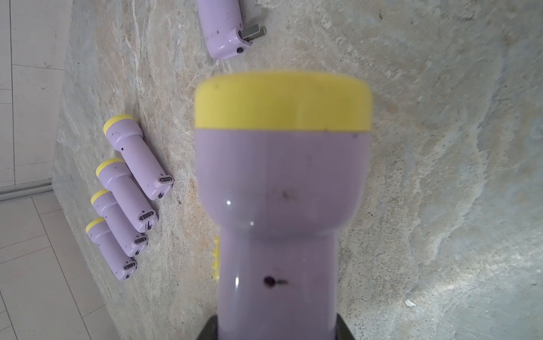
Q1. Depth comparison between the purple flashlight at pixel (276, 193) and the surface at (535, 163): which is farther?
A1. the surface at (535, 163)

